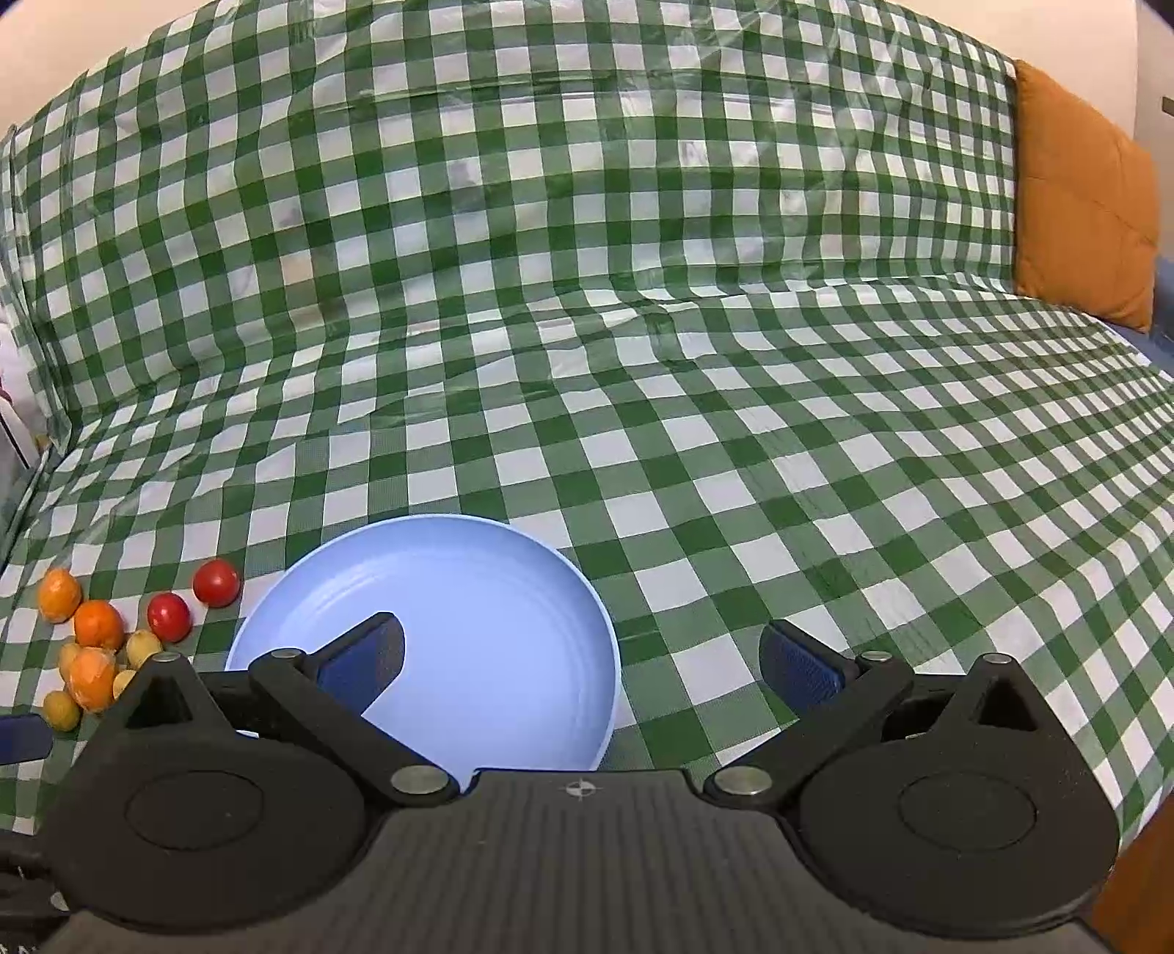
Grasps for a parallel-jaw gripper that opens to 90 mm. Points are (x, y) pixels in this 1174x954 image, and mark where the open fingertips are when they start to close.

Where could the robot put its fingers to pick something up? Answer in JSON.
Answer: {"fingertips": [[214, 554], [228, 617]]}

